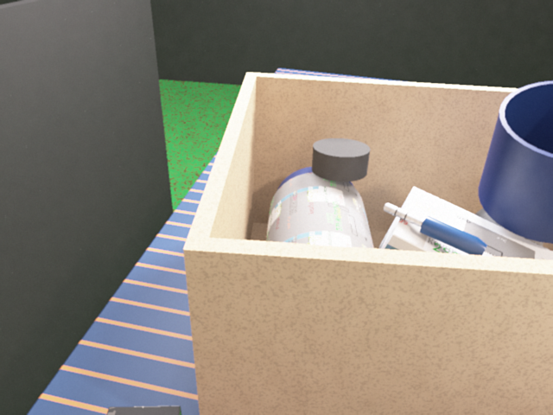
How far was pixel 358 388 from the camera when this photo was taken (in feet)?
0.76

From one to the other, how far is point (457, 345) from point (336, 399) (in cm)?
7.4

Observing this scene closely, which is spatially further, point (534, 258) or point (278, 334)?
point (534, 258)

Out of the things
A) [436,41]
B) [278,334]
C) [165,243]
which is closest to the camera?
[278,334]

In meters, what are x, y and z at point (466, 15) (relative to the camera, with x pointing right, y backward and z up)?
(1.203, -2.693, 1.213)

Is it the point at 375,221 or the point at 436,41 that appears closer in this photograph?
the point at 375,221

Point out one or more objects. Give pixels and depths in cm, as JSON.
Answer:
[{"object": "cylinder", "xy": [340, 159], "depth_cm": 34.3}]

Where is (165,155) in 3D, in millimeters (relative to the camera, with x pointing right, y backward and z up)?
(-316, -1208, 149)

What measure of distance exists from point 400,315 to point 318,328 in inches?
1.55

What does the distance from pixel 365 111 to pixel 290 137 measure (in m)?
0.08

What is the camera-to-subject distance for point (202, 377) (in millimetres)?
234

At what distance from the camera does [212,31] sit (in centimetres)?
286.1

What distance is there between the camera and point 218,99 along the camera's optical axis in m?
2.79

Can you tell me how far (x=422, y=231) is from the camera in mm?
292

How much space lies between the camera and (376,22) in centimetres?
275.5

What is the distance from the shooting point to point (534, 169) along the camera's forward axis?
27.0 cm

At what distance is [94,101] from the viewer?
2.757ft

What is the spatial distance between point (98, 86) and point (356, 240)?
733mm
